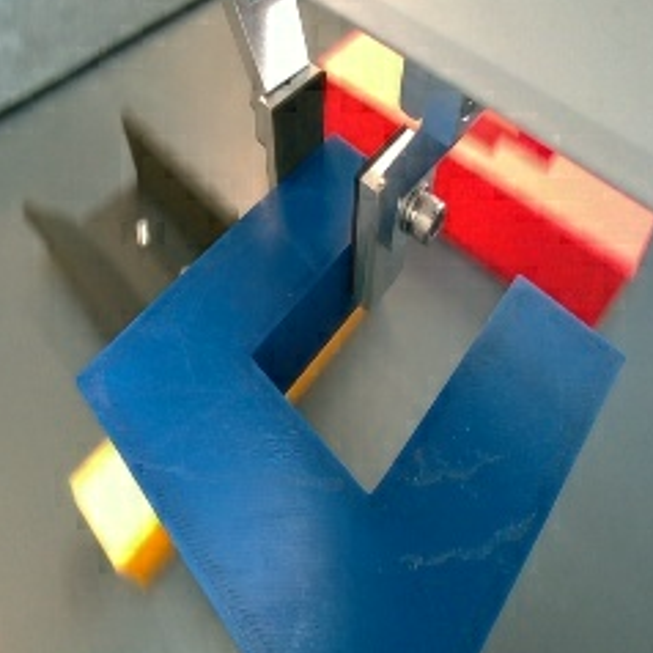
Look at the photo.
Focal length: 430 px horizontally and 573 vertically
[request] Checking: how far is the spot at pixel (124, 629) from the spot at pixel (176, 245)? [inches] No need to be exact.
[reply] 7
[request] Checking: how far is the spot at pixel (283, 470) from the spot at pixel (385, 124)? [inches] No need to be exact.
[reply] 10
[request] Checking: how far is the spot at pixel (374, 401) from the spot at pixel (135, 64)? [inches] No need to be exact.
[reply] 14
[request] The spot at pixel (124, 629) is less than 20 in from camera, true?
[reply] Yes.
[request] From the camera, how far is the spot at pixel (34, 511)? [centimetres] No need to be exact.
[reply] 22
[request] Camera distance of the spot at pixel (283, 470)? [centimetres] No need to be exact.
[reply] 11
